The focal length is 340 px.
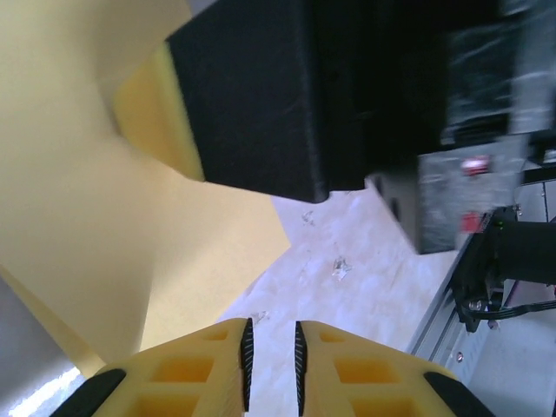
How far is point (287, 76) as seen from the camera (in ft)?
0.258

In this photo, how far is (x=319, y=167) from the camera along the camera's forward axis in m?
0.089

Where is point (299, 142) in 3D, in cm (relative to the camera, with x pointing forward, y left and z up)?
(8.5, -0.7, 1.7)

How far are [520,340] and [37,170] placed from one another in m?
0.610

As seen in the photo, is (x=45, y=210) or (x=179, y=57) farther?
(x=45, y=210)

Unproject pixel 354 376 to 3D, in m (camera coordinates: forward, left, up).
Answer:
(0.071, -0.017, -0.035)

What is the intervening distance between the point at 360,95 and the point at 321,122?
12 millimetres

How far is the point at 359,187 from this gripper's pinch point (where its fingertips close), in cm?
4.7

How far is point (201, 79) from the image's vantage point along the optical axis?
81mm

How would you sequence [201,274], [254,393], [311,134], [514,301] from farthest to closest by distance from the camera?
[514,301]
[254,393]
[201,274]
[311,134]

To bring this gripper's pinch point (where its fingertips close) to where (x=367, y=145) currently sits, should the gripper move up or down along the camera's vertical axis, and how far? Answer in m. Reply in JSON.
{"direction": "up", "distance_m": 0.052}

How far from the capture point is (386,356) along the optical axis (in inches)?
2.76

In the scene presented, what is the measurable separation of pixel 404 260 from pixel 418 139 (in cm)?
19.8

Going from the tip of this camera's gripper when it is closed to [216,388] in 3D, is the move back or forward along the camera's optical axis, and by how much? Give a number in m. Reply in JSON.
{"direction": "back", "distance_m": 0.036}

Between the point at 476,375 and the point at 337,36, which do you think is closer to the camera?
the point at 337,36

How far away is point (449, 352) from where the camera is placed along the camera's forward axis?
1.024 feet

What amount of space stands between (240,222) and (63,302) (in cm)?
7.1

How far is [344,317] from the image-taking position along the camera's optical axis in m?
0.202

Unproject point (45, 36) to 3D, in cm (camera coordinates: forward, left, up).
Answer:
(9.9, 6.7, 5.2)

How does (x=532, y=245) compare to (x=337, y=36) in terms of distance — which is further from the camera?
(x=532, y=245)

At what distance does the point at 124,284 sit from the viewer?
0.381 feet

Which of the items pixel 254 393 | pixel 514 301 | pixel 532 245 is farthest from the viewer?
pixel 514 301

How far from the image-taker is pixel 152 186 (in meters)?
0.122

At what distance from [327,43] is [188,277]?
0.311 ft

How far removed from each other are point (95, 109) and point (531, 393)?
70.6cm

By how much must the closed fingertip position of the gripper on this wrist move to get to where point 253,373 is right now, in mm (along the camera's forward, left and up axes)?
(61, 9, -40)

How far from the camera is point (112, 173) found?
0.113m
